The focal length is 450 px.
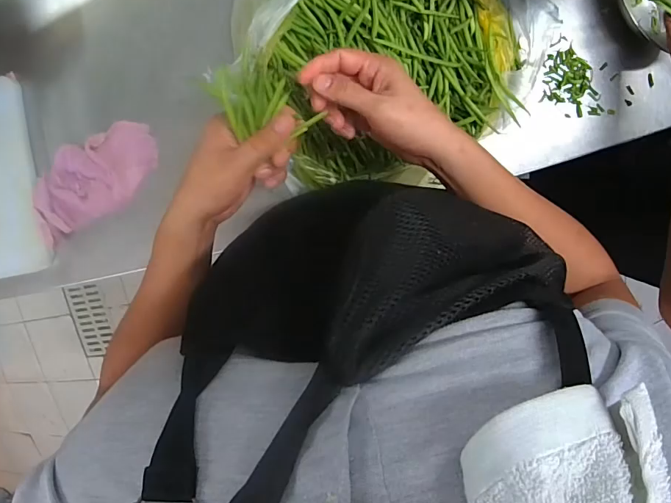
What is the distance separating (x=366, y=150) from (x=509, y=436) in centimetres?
42.4

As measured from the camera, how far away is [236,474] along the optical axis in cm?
18.2

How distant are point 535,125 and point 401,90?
0.304 m

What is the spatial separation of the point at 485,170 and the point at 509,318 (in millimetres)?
192

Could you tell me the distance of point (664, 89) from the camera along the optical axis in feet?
1.763

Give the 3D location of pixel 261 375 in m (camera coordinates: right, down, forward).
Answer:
(-0.038, 0.067, 0.235)

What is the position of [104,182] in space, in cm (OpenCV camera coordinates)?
(-33.8, -9.7, 59.9)

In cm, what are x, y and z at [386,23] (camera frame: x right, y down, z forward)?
(6.9, -27.0, 49.6)

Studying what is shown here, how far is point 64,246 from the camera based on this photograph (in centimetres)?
64.7

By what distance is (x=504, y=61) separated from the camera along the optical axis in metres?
0.508

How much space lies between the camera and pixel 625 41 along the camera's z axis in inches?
20.64

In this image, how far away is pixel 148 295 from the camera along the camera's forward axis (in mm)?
407

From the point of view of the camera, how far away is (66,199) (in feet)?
1.942

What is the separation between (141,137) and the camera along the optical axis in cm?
60.0

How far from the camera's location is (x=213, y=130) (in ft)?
1.242
